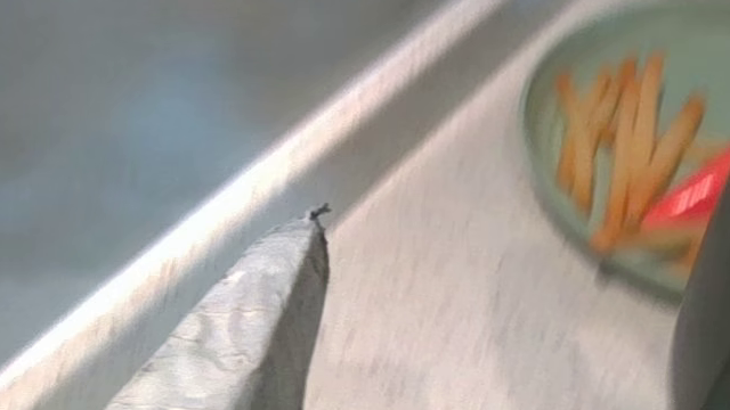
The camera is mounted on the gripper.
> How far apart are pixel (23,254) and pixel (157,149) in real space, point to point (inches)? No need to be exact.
2 inches
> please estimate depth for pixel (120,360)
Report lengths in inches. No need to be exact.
10 inches
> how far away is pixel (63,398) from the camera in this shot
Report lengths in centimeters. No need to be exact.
24 centimeters
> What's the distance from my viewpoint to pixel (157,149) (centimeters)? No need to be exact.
25 centimeters
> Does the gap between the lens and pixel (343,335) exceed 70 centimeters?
Nope
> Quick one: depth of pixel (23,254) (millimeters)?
229 millimeters
